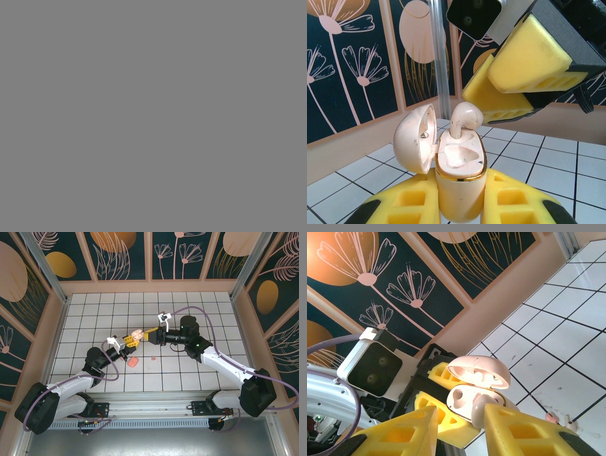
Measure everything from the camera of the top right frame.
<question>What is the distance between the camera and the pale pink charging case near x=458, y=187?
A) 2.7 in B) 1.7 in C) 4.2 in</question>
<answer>A</answer>
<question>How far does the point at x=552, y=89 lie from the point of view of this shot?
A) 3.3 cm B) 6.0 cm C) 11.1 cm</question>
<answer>C</answer>
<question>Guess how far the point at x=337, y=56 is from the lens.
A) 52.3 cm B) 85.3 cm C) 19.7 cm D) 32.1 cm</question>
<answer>A</answer>
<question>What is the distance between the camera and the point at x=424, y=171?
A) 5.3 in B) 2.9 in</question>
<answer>B</answer>
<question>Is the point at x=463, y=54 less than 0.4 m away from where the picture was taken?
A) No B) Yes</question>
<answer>A</answer>
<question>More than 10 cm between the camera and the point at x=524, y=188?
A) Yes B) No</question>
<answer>B</answer>
